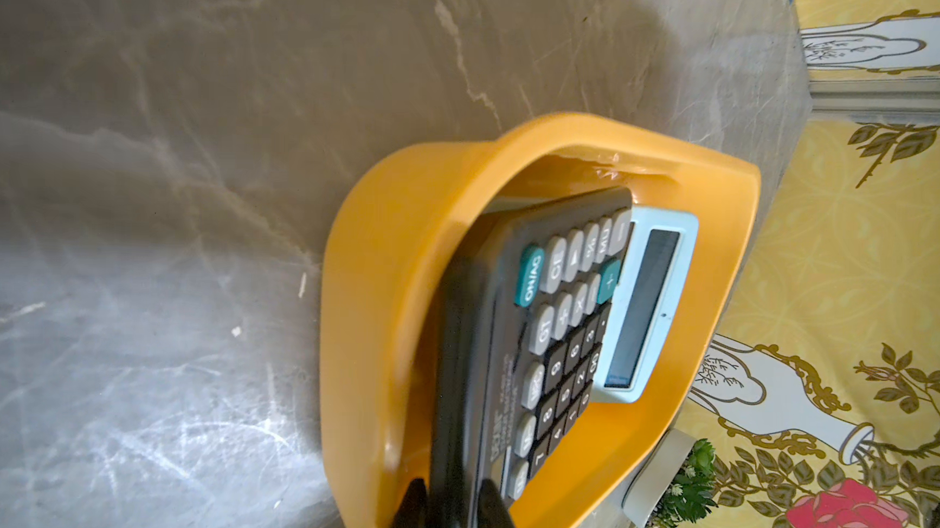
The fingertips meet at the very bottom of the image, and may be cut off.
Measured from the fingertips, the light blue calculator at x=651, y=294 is 7 inches away.
